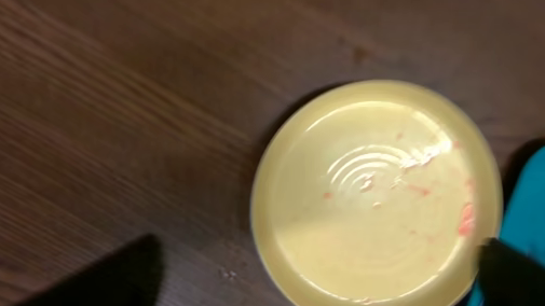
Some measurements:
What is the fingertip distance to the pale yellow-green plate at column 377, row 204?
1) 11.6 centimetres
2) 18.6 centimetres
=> 2
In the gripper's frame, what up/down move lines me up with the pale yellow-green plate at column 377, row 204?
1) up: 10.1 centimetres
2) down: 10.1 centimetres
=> 2
